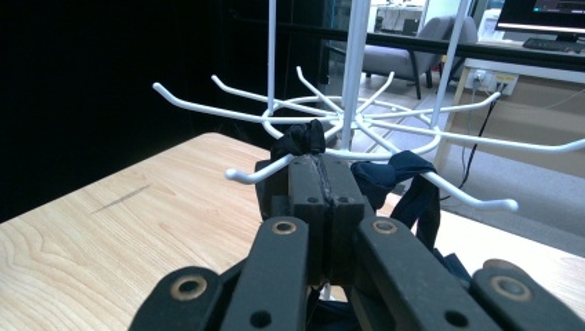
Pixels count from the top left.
- Please verify whether the lens is less than 0.07 meters from the dark garment at (403, 171).
= no
- Please verify whether the lens is less than 2 meters from the spot at (421, 104).
= no
- Please verify whether the lens is less than 2 meters from the spot at (555, 128).
= yes
- Please verify whether the lens is less than 0.2 meters from the spot at (126, 226).
= no
